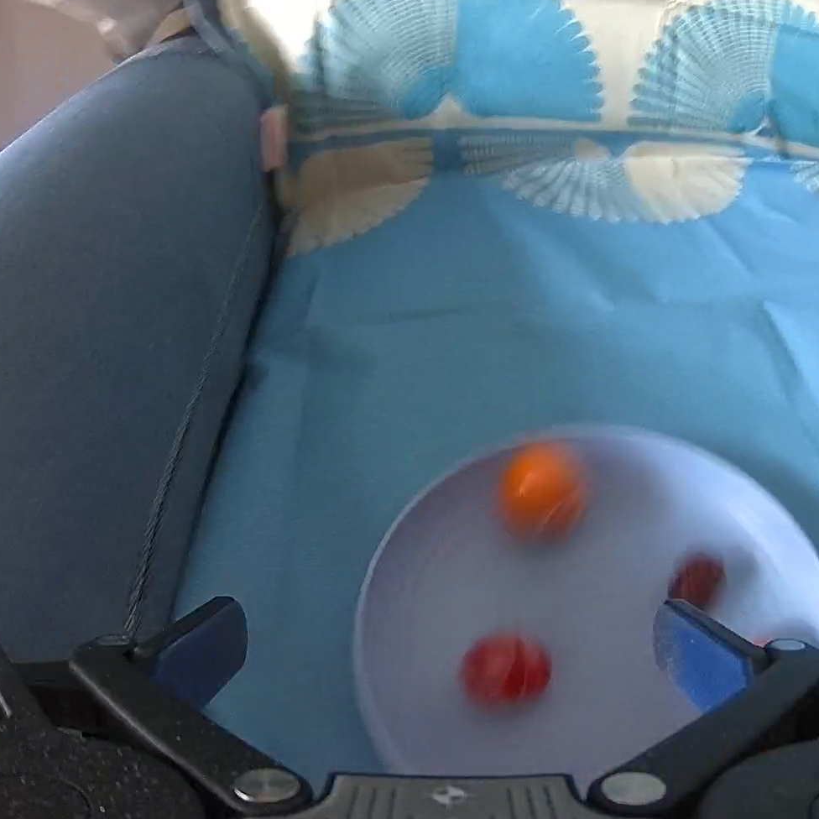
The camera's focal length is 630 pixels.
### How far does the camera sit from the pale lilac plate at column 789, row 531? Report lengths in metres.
0.247 metres.

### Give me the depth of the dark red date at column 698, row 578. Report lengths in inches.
9.8 inches.

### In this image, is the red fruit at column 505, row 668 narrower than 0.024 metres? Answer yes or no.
No.

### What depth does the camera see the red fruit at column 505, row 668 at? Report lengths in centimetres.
21.5 centimetres.

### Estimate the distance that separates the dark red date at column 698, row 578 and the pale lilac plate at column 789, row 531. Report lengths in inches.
1.9 inches.

